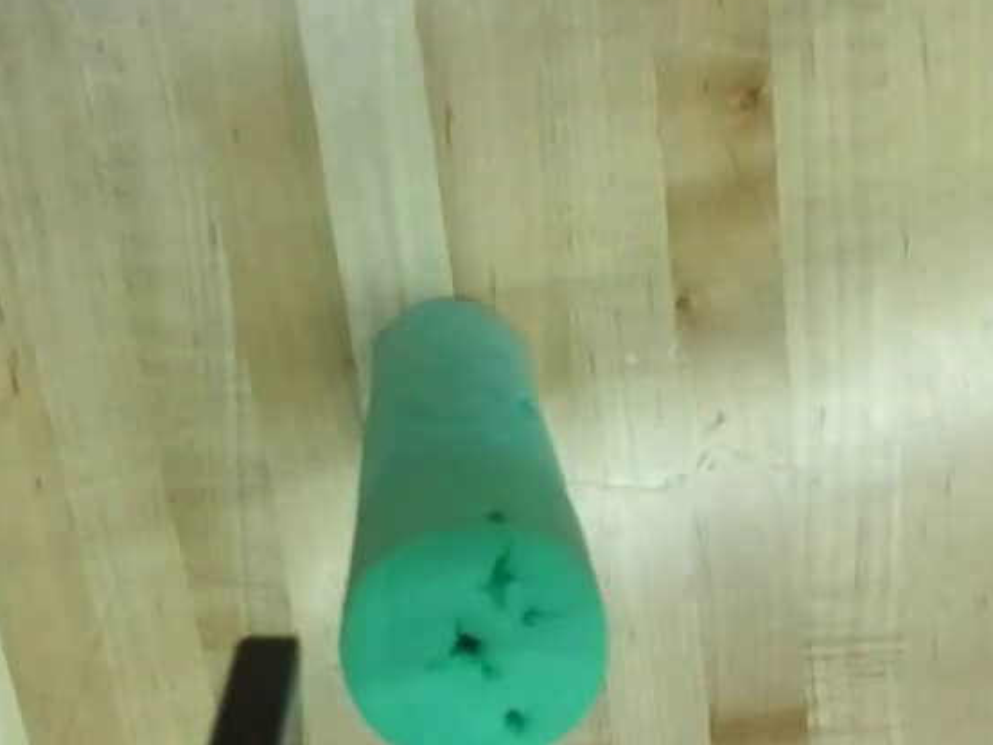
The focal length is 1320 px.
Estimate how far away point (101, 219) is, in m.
0.32
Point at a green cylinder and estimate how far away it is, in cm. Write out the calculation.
Pixel: (474, 614)
Opposite edges: (356, 533), (580, 533)
Apparent size = 580 - 356 = 224 px
Real size ~ 3.2 cm
Distance from the camera = focal length * real size / apparent size = 1320 * 3.2 / 224 = 18.9 cm
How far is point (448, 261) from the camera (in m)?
0.32
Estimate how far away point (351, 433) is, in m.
0.34
